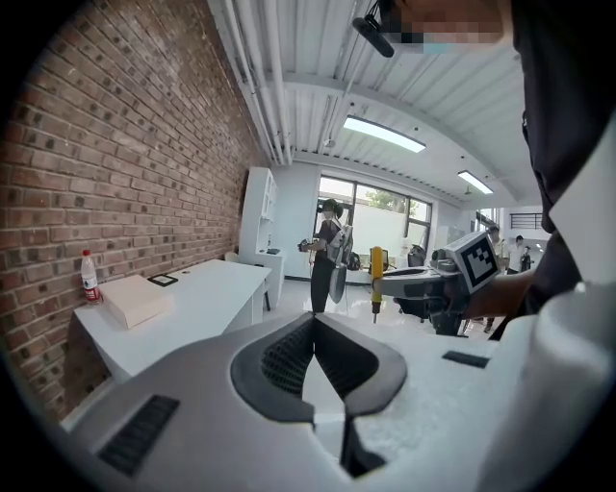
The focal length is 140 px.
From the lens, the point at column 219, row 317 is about 19.8 in away.
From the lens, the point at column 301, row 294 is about 100.4 in away.
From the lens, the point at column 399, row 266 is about 129.0 in away.
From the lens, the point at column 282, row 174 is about 120.5 in away.
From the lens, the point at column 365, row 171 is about 125.3 in away.
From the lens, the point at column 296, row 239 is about 125.2 in away.
